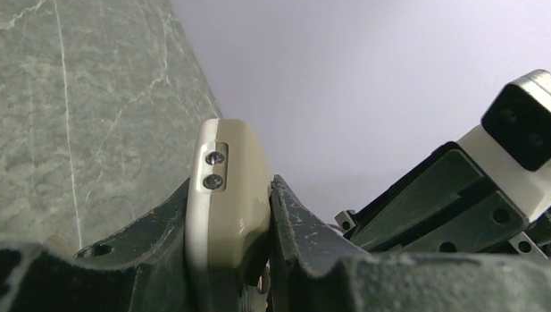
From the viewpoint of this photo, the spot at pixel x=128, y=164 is 17.1 inches away.
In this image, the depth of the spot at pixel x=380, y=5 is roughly 29.1 inches.
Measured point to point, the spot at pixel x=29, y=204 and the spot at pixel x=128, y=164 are 5.7 inches apart.
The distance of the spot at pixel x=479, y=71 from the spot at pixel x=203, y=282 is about 29.7 inches.
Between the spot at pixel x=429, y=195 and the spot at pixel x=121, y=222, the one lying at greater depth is the spot at pixel x=121, y=222.
